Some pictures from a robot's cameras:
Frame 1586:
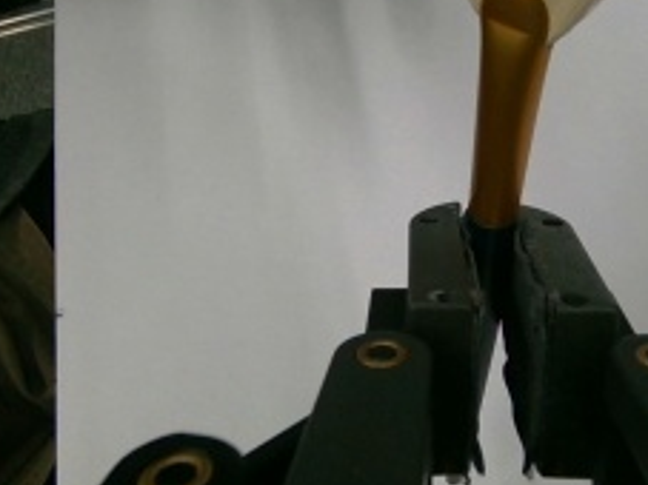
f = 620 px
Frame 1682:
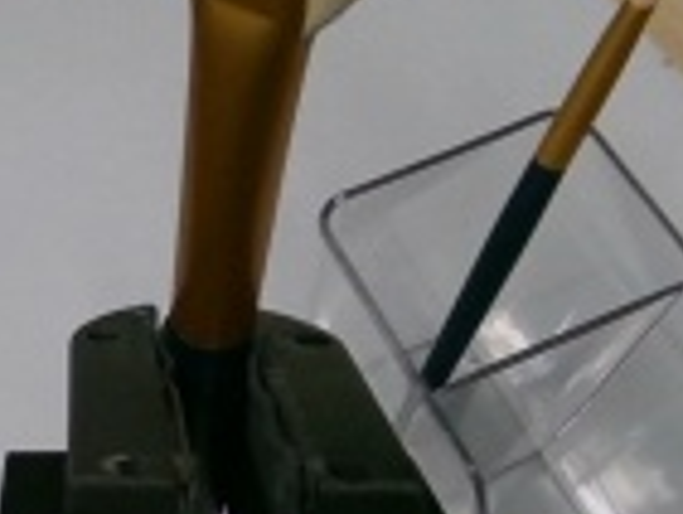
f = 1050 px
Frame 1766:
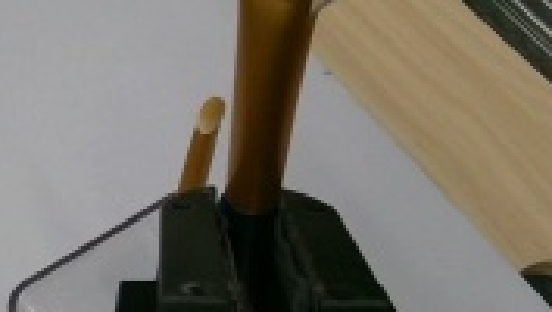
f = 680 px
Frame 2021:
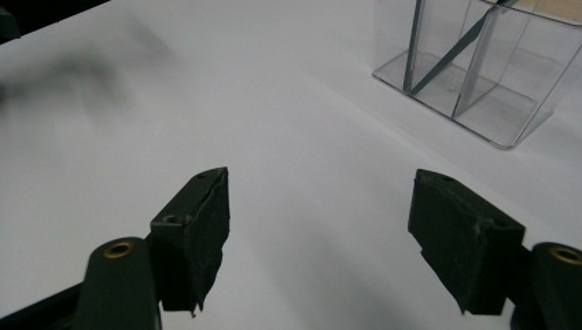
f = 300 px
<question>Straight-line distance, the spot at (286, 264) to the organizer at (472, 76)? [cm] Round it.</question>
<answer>16</answer>
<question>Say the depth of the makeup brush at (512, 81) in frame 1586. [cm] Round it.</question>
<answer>8</answer>
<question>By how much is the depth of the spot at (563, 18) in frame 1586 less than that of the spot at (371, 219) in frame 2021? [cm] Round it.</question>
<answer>11</answer>
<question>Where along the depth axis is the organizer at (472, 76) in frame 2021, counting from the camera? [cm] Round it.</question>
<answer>19</answer>
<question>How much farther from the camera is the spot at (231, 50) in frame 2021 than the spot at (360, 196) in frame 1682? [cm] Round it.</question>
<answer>11</answer>
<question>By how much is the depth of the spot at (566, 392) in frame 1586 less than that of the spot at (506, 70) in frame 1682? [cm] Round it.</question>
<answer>29</answer>
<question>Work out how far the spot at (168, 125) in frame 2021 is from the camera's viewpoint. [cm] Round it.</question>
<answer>27</answer>
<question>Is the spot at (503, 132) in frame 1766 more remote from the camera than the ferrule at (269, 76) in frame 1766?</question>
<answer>Yes</answer>
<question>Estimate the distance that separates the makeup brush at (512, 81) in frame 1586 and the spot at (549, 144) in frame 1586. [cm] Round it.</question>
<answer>17</answer>
